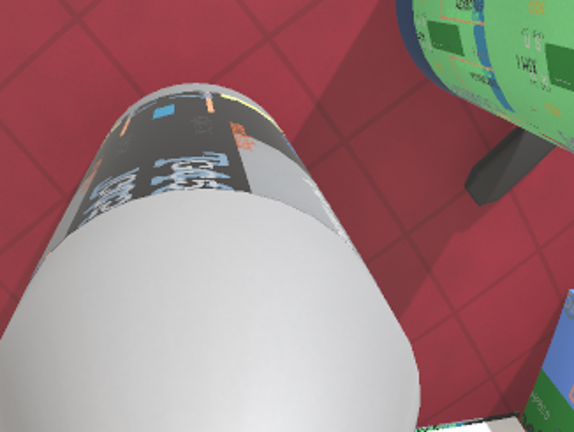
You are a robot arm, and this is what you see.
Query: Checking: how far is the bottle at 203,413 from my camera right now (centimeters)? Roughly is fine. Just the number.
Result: 5
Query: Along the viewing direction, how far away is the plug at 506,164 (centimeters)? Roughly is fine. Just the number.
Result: 19
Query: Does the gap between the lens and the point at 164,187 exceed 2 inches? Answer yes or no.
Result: yes
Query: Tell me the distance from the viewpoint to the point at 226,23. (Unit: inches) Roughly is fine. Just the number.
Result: 7
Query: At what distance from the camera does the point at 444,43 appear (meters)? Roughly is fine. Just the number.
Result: 0.14
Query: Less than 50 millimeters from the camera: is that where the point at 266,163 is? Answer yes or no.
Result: no
